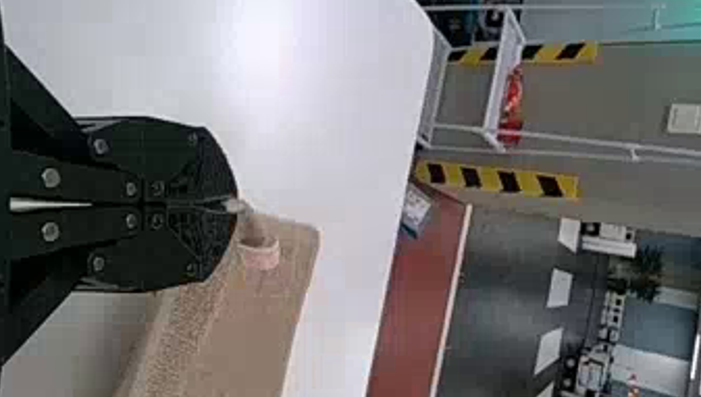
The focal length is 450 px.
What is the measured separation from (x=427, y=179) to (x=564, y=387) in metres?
8.013

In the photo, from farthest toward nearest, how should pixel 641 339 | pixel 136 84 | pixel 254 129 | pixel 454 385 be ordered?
pixel 641 339 → pixel 454 385 → pixel 254 129 → pixel 136 84

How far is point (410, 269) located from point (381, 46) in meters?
2.014

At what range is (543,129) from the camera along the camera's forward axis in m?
1.992

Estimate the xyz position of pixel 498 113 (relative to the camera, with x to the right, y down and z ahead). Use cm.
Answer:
(62.6, -36.2, 186.7)

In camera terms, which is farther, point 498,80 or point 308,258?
point 498,80

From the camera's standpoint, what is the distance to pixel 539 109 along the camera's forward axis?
6.637ft

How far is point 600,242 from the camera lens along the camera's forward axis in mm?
8098

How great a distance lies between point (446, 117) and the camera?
2266 millimetres

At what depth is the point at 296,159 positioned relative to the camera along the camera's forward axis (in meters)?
0.464

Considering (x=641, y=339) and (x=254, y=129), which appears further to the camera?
(x=641, y=339)

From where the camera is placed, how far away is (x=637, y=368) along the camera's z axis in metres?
12.667

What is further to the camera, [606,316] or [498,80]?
[606,316]

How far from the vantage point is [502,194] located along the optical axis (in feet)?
7.541

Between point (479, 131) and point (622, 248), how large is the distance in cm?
767.5

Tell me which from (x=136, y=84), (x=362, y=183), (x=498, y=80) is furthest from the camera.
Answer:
(x=498, y=80)

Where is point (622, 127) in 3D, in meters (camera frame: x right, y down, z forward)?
(1.151, -0.300, 1.811)

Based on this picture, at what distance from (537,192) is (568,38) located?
0.736 meters

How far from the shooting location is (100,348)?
13.67 inches

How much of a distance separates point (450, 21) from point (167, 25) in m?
2.260

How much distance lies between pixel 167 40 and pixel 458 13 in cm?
230.3

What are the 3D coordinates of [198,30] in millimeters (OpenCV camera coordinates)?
(-121, -135, 373)

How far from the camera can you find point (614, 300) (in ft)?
42.539
